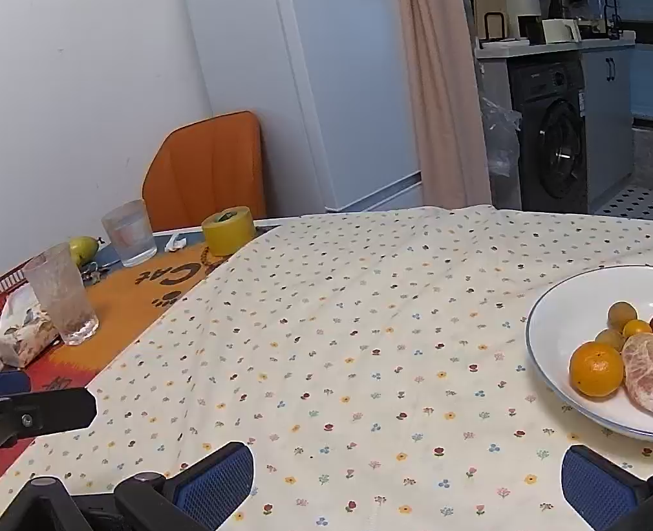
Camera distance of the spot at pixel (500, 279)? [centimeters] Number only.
47.3
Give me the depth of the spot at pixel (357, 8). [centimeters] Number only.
113.9
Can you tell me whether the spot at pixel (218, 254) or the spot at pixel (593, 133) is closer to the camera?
spot at pixel (218, 254)
